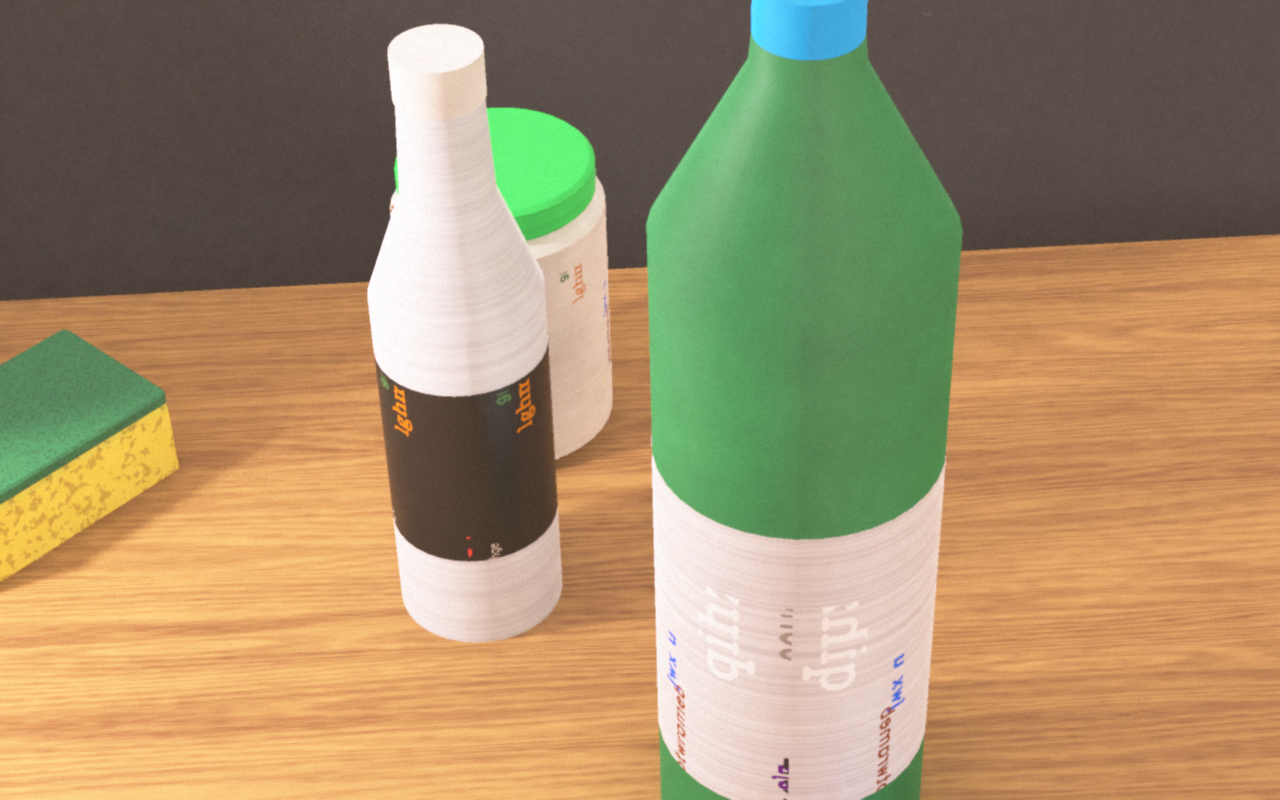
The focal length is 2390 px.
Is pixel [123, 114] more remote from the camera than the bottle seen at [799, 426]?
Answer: Yes
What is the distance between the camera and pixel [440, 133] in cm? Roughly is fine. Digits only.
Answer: 75
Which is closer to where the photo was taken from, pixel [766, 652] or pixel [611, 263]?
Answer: pixel [766, 652]
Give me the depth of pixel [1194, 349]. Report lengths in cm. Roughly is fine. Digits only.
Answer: 100
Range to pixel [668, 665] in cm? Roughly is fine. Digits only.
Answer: 75
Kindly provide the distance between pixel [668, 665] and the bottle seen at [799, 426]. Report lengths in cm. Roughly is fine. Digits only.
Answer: 13
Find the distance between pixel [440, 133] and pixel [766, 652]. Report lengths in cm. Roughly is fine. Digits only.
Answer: 19
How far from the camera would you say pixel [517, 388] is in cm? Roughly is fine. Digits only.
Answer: 81
